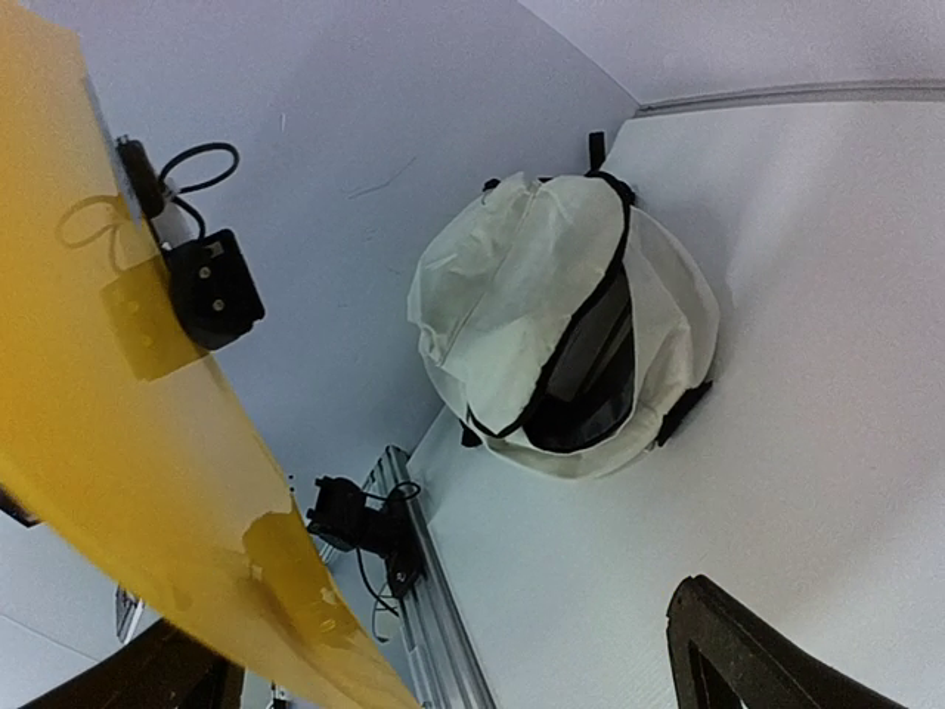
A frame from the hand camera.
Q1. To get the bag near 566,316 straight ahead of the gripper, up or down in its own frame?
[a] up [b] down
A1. b

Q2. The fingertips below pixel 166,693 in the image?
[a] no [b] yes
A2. a

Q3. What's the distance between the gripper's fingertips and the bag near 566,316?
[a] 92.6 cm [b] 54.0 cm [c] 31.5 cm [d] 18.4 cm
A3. c

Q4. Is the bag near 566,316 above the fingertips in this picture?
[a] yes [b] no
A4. a

